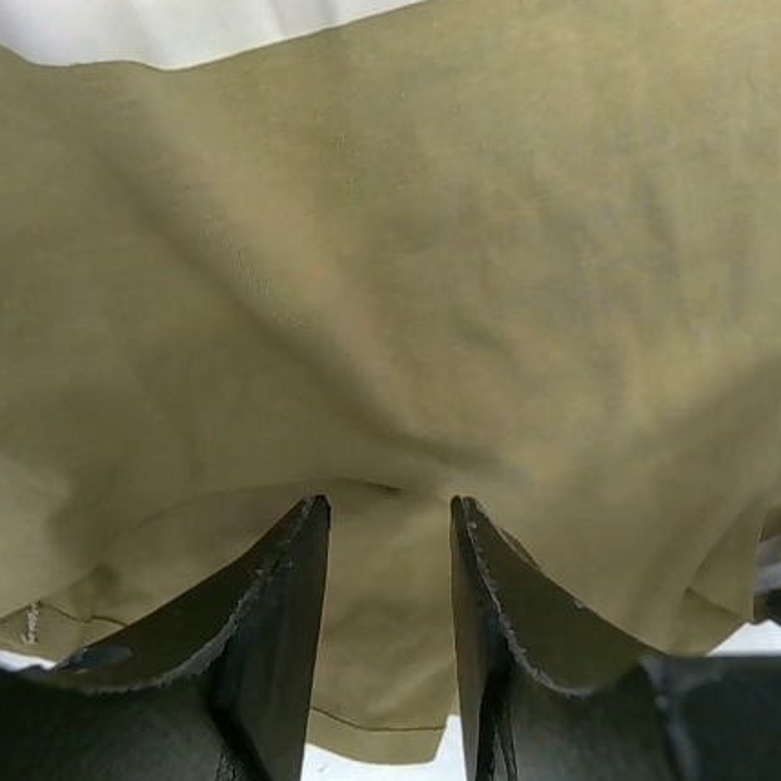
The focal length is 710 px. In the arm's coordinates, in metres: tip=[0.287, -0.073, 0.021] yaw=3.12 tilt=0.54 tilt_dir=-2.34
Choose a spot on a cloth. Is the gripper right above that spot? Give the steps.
Cloth: pixel (610, 246)
Where the gripper would land: (371, 473)
Offset right in the image ≈ 0.058 m
Offset up in the image ≈ 0.046 m
Image right, in the arm's axes = (cos(yaw), sin(yaw)) = (cos(3.12), sin(3.12)) = (-1.000, 0.022)
Image up, in the arm's axes = (-sin(yaw), cos(yaw)) = (-0.022, -1.000)
Move = offset right * image right + offset up * image up = 0.058 * (-1.000, 0.022) + 0.046 * (-0.022, -1.000) = (-0.059, -0.045) m
Target = tip + move = (0.287, -0.073) + (-0.059, -0.045) = (0.228, -0.118) m
Distance to move = sqrt((-0.059)^2 + (-0.045)^2) = 0.074 m
Lined up (within 0.02 m)? 0.074 >= 0.02, so no
